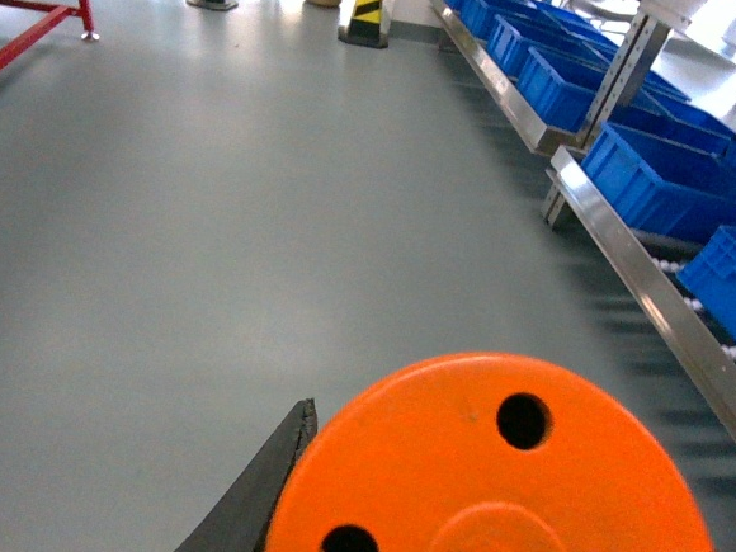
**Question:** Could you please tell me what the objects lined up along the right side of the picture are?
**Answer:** Blue plastic crates

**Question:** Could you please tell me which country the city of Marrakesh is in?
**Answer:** Morocco

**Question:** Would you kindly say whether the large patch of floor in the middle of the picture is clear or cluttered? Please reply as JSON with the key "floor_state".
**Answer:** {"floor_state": "clear"}

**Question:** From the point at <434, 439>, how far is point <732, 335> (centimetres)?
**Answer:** Roughly 141.6 cm in a straight line.

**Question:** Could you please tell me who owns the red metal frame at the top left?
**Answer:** I'm afraid I can't tell from the photo who owns the red metal frame.

